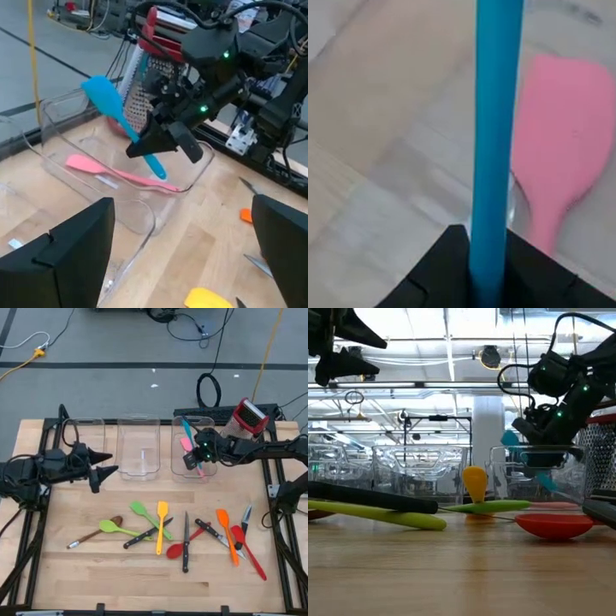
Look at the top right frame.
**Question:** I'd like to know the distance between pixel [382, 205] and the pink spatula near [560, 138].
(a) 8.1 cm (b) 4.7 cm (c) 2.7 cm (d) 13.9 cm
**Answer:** a

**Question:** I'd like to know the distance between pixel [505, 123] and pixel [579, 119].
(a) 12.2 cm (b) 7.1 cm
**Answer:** a

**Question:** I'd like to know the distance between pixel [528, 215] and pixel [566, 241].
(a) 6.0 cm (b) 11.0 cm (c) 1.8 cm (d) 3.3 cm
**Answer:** c

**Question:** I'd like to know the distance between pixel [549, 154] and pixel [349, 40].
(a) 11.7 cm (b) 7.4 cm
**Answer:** a

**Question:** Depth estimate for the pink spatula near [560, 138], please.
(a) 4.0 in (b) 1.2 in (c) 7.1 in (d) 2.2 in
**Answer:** c

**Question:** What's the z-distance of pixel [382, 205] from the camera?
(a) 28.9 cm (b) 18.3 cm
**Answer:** b

